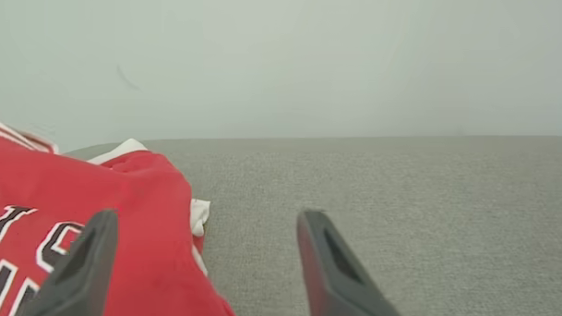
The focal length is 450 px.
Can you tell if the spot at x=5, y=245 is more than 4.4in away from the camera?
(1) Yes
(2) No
(1)
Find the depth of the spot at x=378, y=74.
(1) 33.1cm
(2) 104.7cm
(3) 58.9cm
(3)
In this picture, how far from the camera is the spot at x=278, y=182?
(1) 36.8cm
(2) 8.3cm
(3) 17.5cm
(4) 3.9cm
(1)
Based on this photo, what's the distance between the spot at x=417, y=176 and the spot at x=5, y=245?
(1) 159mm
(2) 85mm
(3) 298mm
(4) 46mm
(3)
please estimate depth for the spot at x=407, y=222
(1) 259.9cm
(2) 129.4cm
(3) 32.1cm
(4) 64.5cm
(3)
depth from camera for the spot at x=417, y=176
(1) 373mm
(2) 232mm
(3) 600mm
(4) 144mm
(1)
